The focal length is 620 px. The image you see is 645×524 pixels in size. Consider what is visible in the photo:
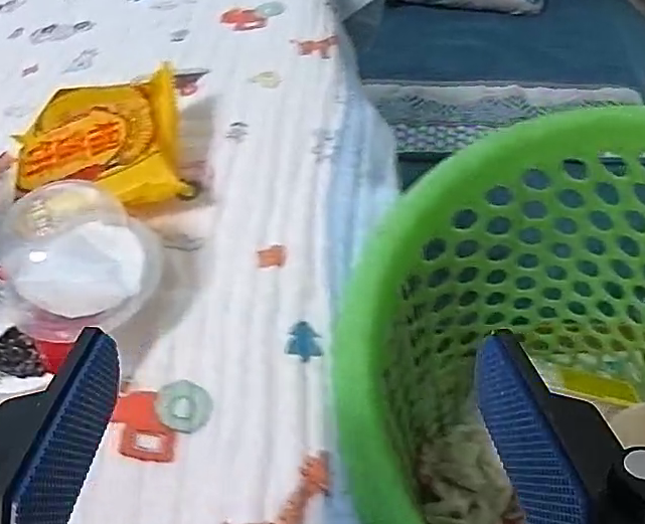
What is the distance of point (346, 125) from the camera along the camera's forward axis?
315mm

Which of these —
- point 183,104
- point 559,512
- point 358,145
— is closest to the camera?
point 559,512

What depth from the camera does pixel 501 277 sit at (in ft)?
1.11

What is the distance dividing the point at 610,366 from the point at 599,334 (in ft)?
0.12

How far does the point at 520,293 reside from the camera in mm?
359

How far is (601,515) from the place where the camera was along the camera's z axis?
0.240 ft

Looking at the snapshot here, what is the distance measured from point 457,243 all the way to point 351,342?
0.09m

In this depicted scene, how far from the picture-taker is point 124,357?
235 mm

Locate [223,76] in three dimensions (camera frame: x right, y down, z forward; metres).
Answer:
(-0.058, -0.108, 0.351)

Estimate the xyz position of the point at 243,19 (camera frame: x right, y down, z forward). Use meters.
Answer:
(-0.053, -0.163, 0.394)

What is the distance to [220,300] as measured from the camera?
9.73 inches

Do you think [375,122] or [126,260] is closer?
[126,260]

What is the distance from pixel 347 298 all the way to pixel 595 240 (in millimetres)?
180

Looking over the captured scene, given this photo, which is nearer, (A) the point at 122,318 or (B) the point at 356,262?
(A) the point at 122,318

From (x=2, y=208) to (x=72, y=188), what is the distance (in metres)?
0.09

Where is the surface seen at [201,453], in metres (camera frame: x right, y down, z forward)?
(-0.041, 0.067, 0.206)

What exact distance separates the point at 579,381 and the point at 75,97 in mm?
329

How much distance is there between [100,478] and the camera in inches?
7.95

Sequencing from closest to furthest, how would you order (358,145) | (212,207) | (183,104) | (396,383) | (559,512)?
(559,512) < (396,383) < (212,207) < (358,145) < (183,104)

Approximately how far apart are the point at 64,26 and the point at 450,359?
367mm

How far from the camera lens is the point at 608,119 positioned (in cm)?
28.0

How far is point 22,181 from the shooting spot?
27.5 centimetres

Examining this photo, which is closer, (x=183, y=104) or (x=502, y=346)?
(x=502, y=346)
